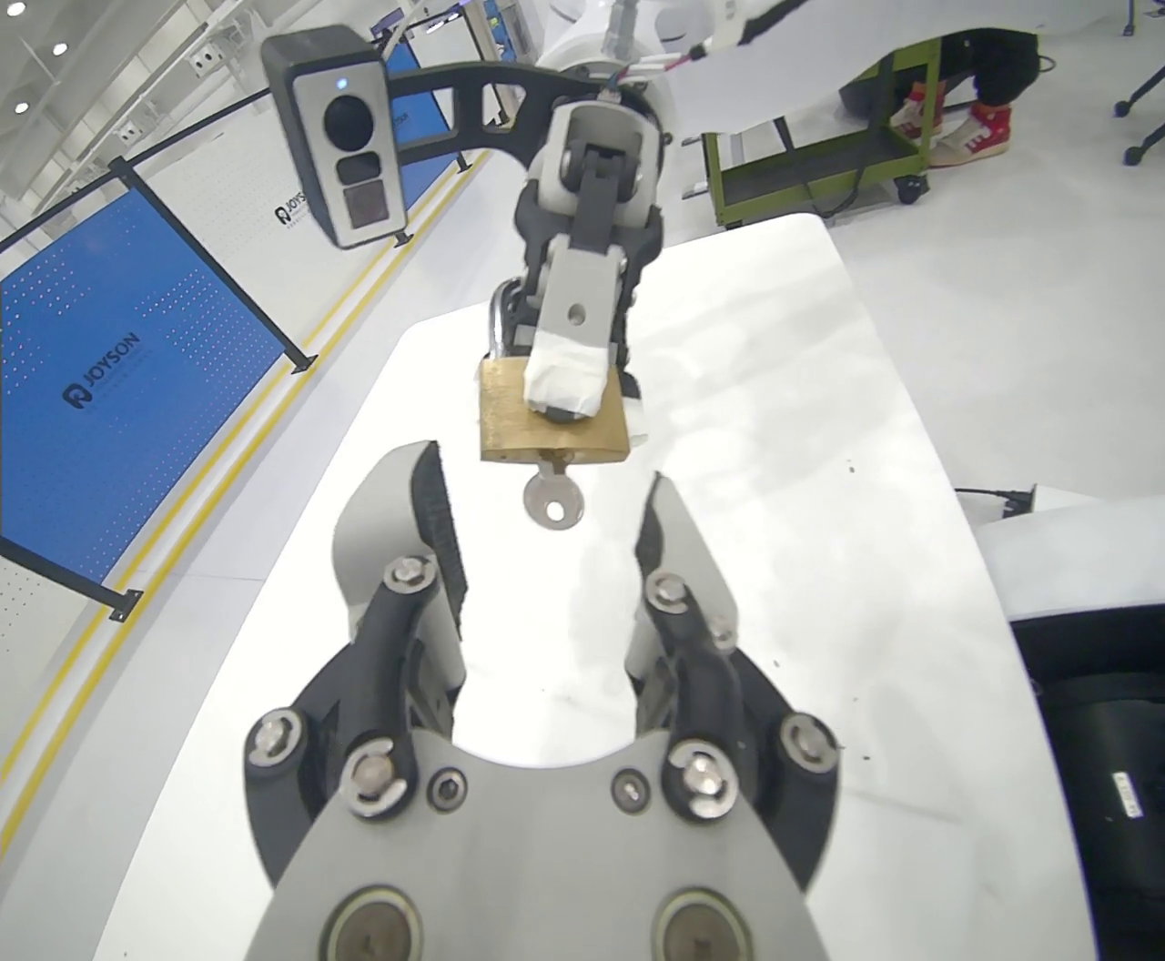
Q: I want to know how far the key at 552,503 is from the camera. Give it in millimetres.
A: It's about 141 millimetres away.
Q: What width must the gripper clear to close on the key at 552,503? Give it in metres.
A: 0.021 metres
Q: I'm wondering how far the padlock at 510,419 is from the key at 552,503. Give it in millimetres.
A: They're about 31 millimetres apart.
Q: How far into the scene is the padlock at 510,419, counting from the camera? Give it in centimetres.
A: Roughly 12.8 centimetres from the viewpoint.
